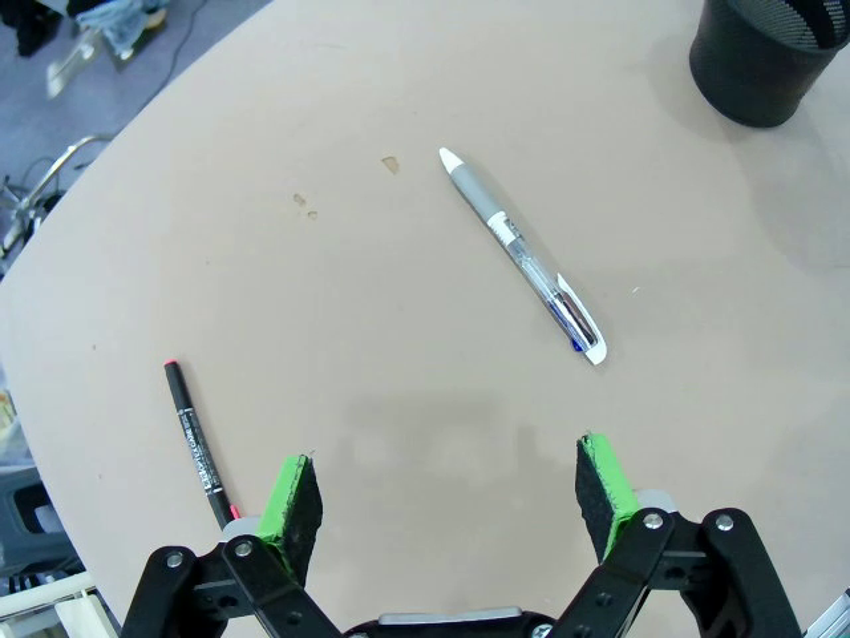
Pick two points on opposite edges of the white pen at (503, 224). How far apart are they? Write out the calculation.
True size ≈ 14.0 cm
Opposite edges: (448, 149), (603, 359)
Size in the image = √((603 - 448)² + (359 - 149)²) = 261 px
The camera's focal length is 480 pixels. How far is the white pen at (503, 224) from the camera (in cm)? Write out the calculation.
Distance = focal length × true size / size in the image = 480 × 14.0 / 261 = 25.7 cm
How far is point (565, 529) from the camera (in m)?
0.230
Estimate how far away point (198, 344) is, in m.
0.276
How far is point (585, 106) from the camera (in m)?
0.253
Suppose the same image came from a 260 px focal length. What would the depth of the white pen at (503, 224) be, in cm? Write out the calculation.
Distance = focal length × true size / size in the image = 260 × 14.0 / 261 = 13.9 cm
